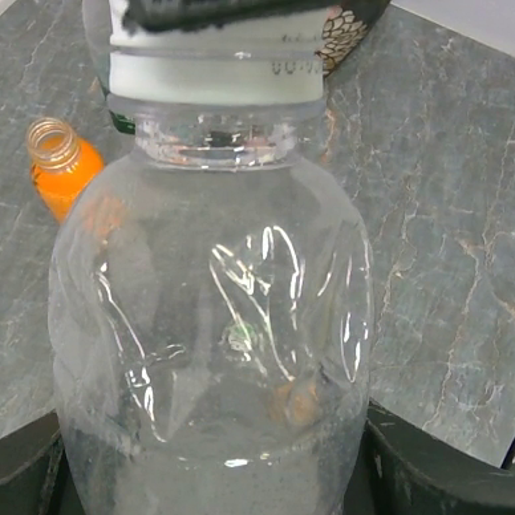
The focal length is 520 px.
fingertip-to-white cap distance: 0.099 m
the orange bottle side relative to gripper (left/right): left
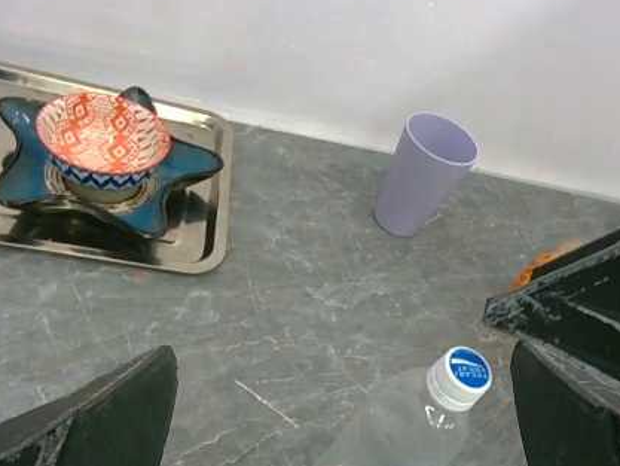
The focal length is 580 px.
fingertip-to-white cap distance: 0.175 m
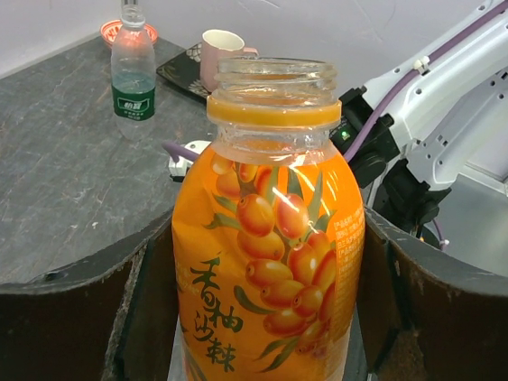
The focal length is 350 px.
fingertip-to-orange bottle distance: 0.057 m
